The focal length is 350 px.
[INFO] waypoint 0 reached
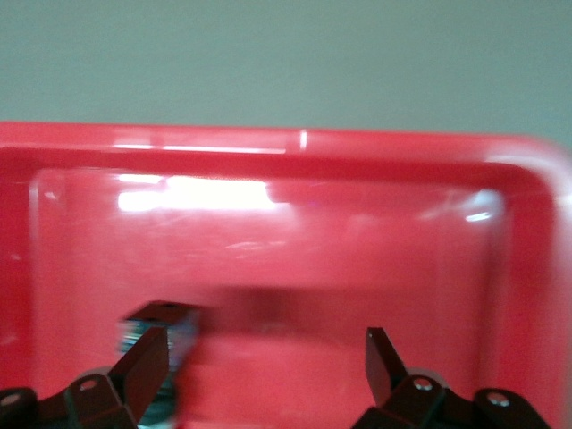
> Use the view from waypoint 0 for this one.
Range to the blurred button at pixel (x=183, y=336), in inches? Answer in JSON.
{"estimate_in": 7.8}
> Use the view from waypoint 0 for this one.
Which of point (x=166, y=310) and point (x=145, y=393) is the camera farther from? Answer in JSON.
{"estimate": "point (x=166, y=310)"}
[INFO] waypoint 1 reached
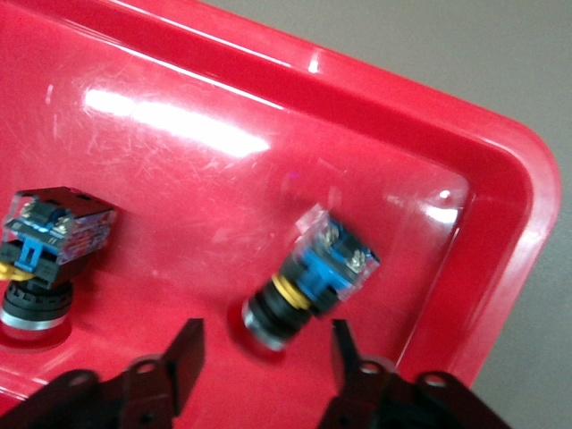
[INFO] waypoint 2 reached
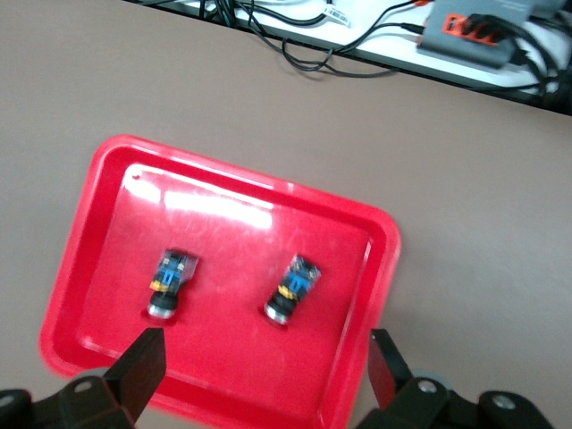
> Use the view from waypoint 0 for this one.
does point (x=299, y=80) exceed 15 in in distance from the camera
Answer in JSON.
{"estimate": false}
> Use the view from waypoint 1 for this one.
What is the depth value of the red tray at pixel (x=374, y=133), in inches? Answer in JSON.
{"estimate_in": 6.7}
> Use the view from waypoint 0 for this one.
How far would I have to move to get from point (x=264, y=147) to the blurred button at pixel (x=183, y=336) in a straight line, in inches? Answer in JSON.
{"estimate_in": 4.6}
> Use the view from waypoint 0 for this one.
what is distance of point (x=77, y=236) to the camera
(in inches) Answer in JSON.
{"estimate_in": 8.5}
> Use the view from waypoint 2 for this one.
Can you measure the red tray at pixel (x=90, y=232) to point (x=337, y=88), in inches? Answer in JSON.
{"estimate_in": 12.2}
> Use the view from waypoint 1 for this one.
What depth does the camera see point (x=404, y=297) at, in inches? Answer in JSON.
{"estimate_in": 7.4}
